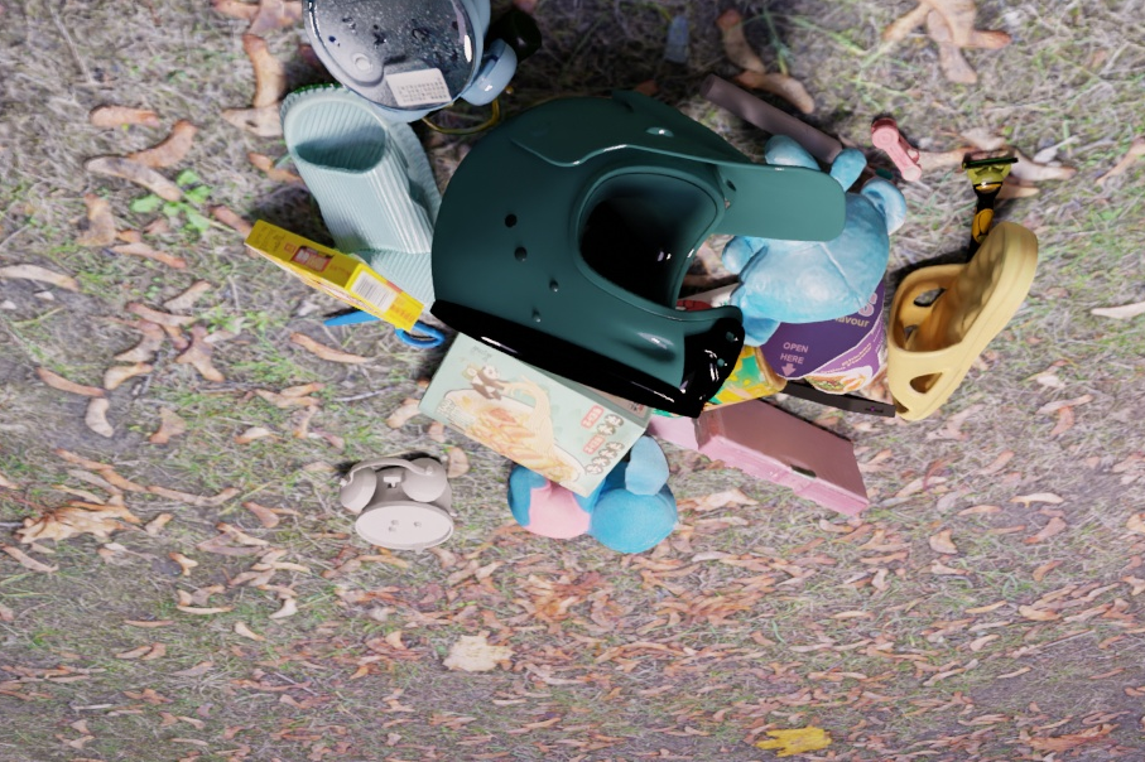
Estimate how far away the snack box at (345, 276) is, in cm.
92.6
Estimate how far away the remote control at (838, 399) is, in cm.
112.6
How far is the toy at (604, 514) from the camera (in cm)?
126.2
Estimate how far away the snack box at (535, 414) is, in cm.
111.1
